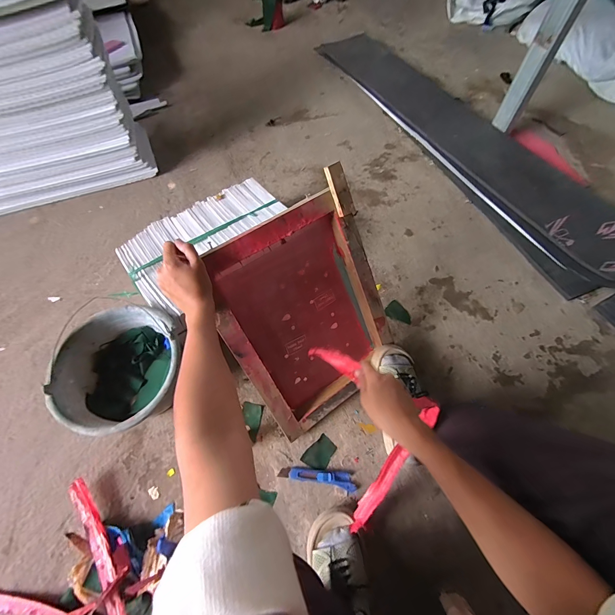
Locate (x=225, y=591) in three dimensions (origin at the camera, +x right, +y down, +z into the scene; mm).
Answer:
(-43, 150, 155)

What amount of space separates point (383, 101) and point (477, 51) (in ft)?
2.720

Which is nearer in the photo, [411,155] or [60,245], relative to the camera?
[60,245]

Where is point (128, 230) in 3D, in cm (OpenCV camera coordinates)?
(-57.3, -24.7, 94.0)

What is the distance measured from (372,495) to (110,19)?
2.243m

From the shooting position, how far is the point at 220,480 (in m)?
0.227

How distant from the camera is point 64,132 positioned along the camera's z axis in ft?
2.928

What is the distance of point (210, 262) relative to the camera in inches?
19.00

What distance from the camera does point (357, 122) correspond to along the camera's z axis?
1.181 m

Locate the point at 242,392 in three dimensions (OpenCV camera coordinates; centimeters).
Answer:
(-15.0, 19.8, 68.0)

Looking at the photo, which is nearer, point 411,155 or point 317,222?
point 317,222

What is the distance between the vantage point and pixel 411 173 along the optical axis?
1.036m

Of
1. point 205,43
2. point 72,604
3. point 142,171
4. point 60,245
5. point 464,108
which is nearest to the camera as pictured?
point 72,604

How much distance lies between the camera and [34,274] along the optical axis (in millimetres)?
861

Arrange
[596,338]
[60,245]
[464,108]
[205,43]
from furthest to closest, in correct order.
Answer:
[205,43] > [464,108] > [60,245] > [596,338]

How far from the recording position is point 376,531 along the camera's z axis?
0.562 metres

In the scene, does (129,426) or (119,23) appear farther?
(119,23)

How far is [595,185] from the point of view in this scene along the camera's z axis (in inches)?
40.37

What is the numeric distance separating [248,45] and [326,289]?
1.721 metres

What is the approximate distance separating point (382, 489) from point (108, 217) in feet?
3.602

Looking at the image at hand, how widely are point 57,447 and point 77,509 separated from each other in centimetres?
14.2

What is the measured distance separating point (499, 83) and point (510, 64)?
219 mm

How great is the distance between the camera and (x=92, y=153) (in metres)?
0.951
